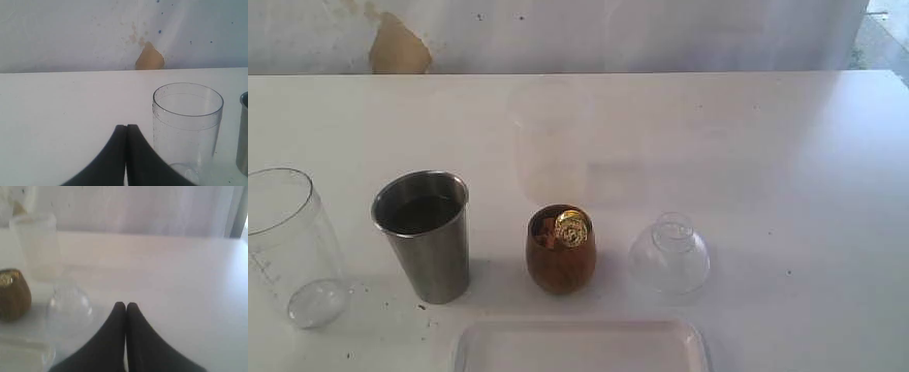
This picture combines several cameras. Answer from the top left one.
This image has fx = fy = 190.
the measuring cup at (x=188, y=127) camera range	0.23 m
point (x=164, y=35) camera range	0.67 m
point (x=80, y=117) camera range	0.46 m
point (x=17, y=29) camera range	0.67 m
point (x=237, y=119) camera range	0.43 m
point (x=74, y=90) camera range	0.59 m
